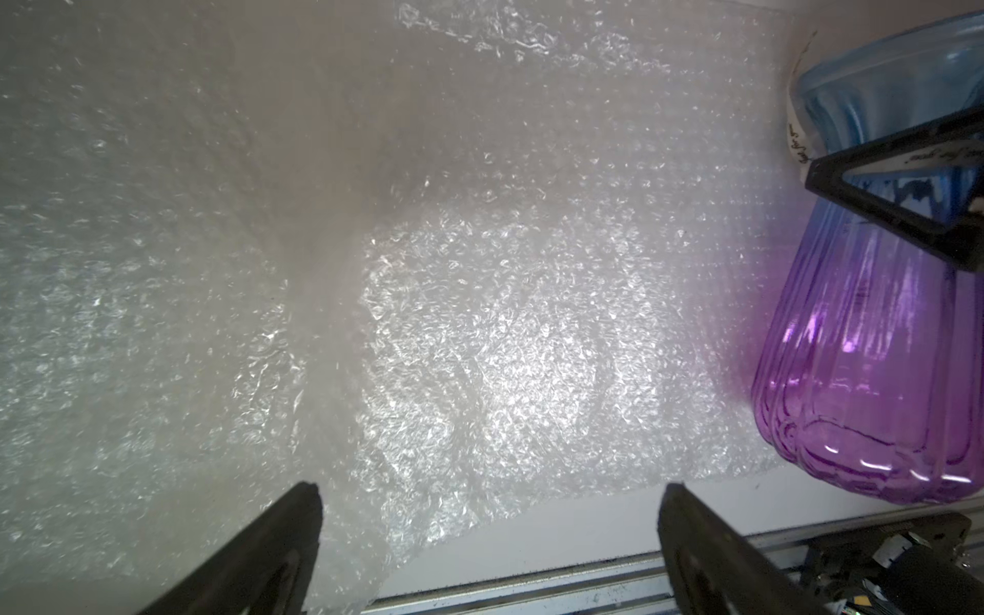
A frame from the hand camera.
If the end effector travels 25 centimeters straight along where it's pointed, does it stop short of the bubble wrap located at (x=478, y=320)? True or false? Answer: false
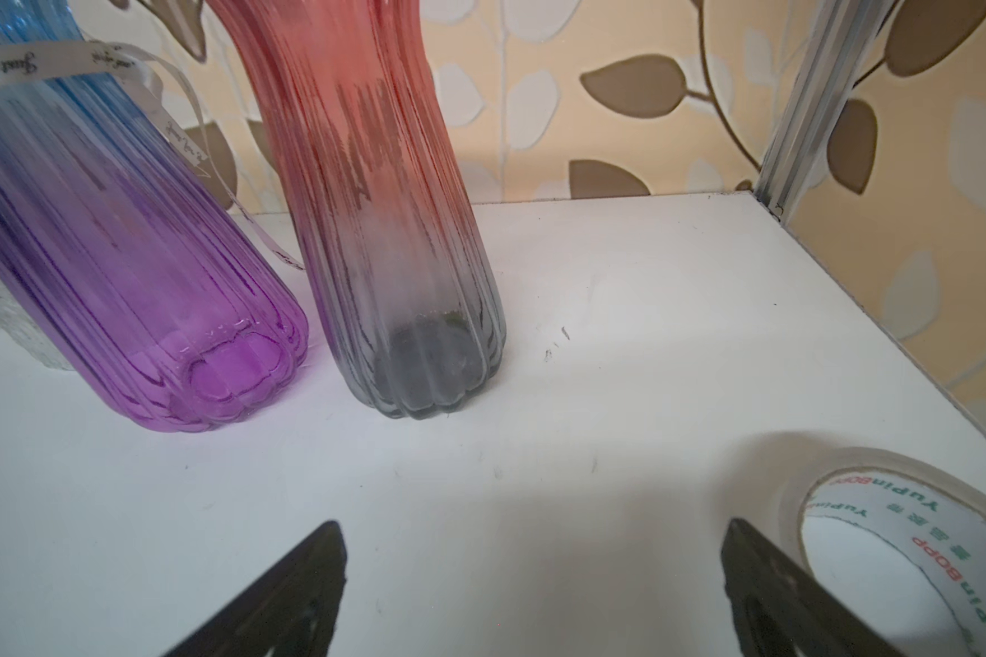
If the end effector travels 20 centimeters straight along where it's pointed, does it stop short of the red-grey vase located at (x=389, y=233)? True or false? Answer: false
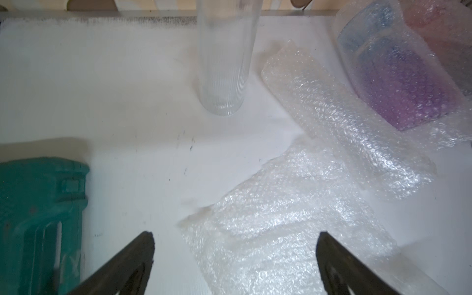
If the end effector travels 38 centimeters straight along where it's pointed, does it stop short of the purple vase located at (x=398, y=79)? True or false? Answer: false
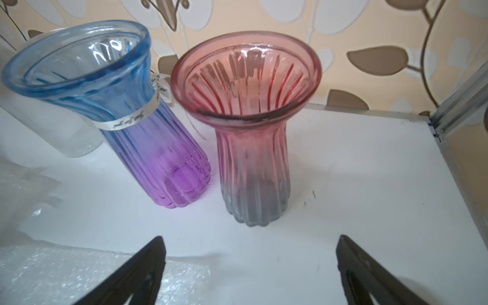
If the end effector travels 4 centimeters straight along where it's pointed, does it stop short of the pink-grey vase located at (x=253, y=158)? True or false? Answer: true
